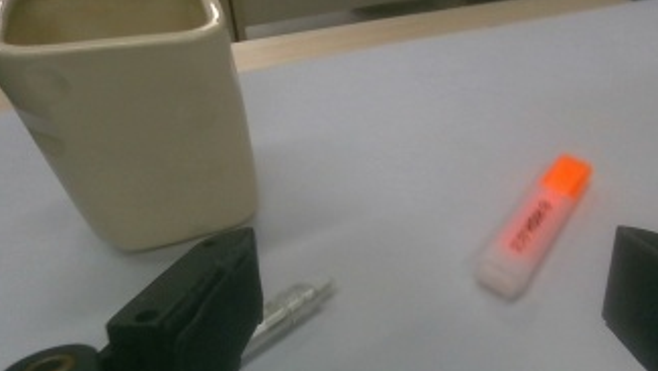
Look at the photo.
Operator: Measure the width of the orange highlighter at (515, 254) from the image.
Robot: 2.4 cm
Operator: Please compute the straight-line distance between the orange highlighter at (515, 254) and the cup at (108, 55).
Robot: 18.8 cm
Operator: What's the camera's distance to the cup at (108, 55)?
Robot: 15.0 cm
